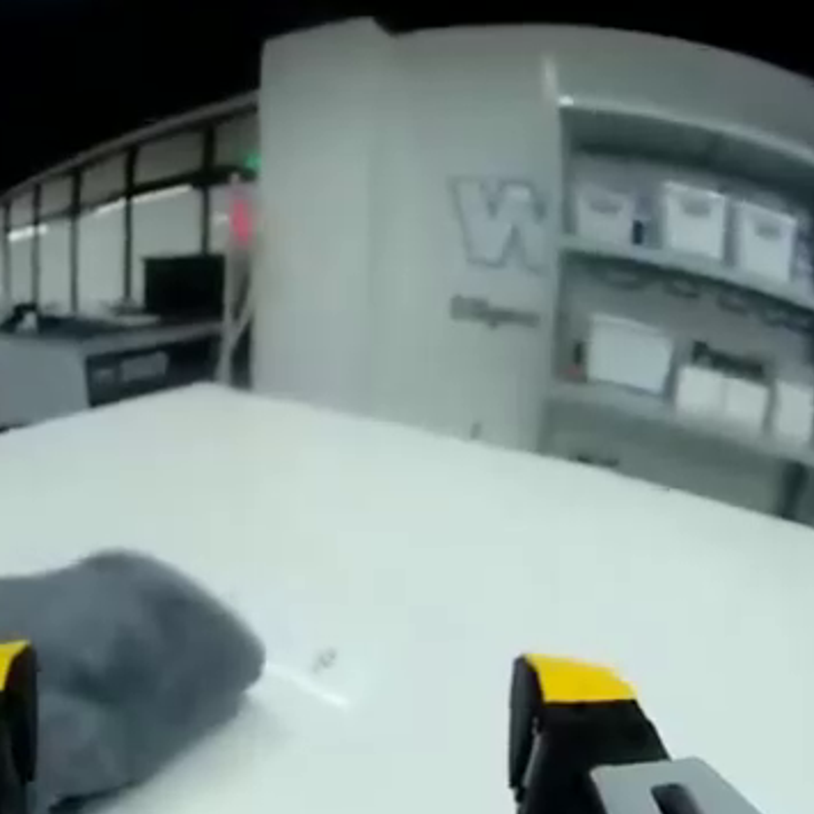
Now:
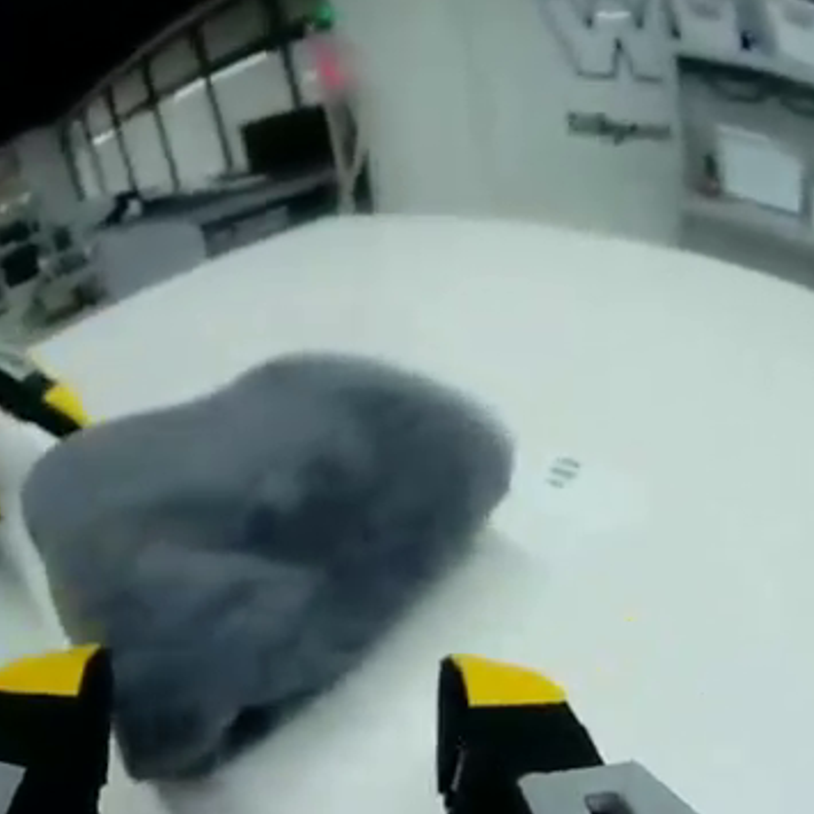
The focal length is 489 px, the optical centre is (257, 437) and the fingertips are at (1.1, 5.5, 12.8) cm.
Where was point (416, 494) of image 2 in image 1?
[190, 674]
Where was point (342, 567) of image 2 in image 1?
[135, 713]
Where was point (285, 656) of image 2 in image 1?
[89, 764]
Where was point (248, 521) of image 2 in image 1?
[73, 673]
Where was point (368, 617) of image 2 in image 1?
[148, 749]
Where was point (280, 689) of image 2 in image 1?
[86, 787]
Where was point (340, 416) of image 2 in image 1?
[145, 608]
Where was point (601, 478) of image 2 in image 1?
[353, 666]
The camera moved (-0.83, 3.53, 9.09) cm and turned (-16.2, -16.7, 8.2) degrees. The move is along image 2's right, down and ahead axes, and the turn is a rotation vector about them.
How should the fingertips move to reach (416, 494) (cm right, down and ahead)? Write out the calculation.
In image 1: (190, 674)
Lens distortion: too large to triangulate
Depth: about 16.7 cm
Right of the camera: about 5.6 cm
Down from the camera: about 2.0 cm
From the fingertips = (right, down, depth) - fingertips = (5.6, 2.0, 16.7) - (1.1, 5.5, 12.8) = (4.5, -3.5, 3.9) cm
Would the fingertips close on that exact spot? no
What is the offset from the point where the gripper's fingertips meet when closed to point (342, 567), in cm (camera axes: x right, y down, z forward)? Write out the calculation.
In image 1: (135, 713)
Lens distortion: too large to triangulate
Depth: about 16.0 cm
Right of the camera: about 2.9 cm
Down from the camera: about 4.4 cm
From the fingertips = (right, down, depth) - fingertips = (2.9, 4.4, 16.0) - (1.1, 5.5, 12.8) = (1.8, -1.1, 3.2) cm
Would the fingertips close on that exact spot? no
